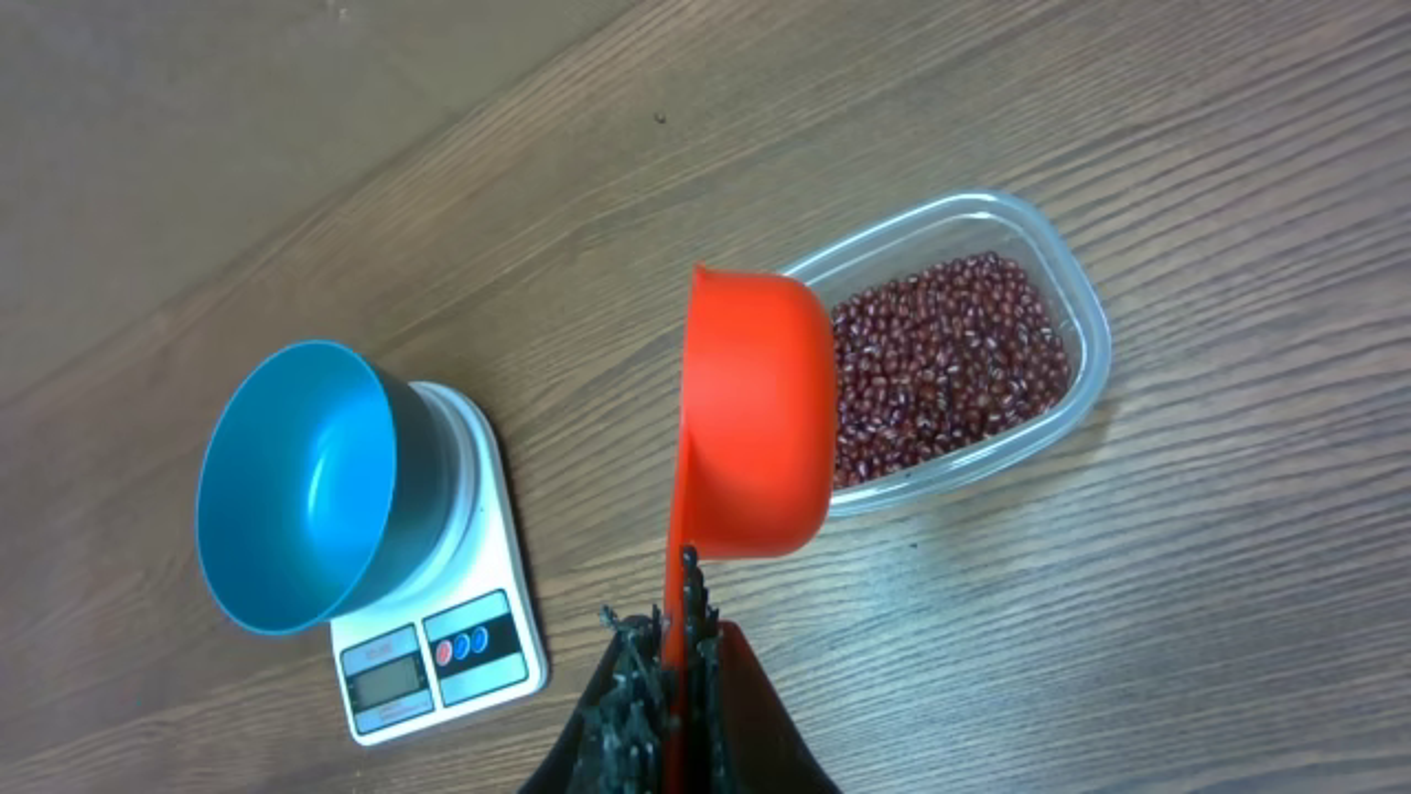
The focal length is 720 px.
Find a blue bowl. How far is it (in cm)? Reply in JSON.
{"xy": [325, 470], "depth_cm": 47.7}
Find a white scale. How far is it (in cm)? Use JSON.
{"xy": [437, 649], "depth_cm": 43.8}
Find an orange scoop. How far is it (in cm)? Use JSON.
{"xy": [766, 451], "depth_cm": 11.8}
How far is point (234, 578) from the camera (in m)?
0.422
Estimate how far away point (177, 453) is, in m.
0.625
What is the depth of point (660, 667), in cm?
7.6
